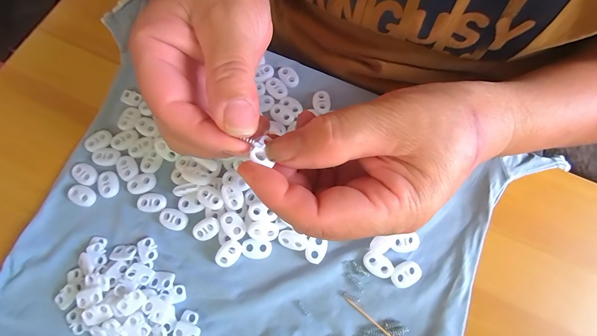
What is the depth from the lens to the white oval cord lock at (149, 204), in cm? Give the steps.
Edges: (137, 201), (166, 203)
Actual size across the view ≈ 2.4 cm
Size in the image = √((166 − 137)² + (203 − 201)²) = 29 px
Focal length ≈ 270 px
Depth = focal length × actual size ÷ size in the image = 270 × 2.4 ÷ 29 = 22.3 cm
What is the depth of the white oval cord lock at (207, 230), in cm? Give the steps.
Edges: (193, 228), (219, 228)
Actual size across the view ≈ 2.1 cm
Size in the image = 219 − 193 = 26 px
Depth = focal length × actual size ÷ size in the image = 270 × 2.1 ÷ 26 = 21.8 cm
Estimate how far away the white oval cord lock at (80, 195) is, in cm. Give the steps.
Edges: (67, 195), (96, 196)
Actual size across the view ≈ 2.4 cm
Size in the image = √((96 − 67)² + (196 − 195)²) = 29 px
Depth = focal length × actual size ÷ size in the image = 270 × 2.4 ÷ 29 = 22.3 cm
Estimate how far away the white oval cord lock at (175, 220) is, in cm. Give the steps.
Edges: (159, 219), (188, 219)
Actual size across the view ≈ 2.3 cm
Size in the image = 188 − 159 = 29 px
Depth = focal length × actual size ÷ size in the image = 270 × 2.3 ÷ 29 = 21.4 cm
